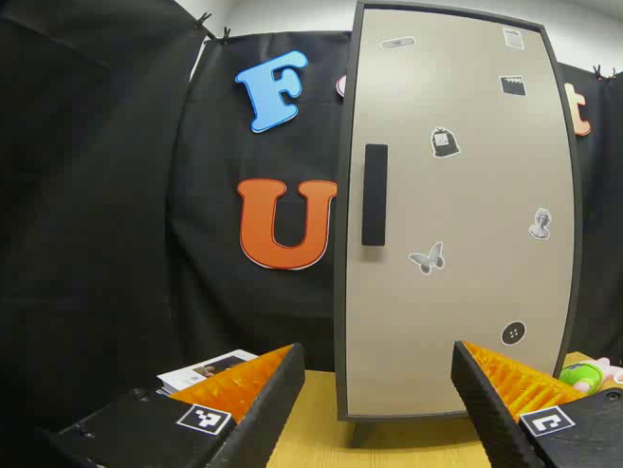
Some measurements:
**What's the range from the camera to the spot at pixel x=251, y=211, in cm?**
88.7cm, roughly.

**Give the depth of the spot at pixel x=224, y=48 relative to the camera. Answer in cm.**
Roughly 96.5cm.

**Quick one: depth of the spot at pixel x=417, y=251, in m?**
Depth: 0.384m.

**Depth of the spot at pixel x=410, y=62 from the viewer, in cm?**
The spot at pixel x=410, y=62 sits about 38.4cm away.

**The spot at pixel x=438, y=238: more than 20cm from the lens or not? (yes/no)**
yes

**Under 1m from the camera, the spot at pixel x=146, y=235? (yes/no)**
yes

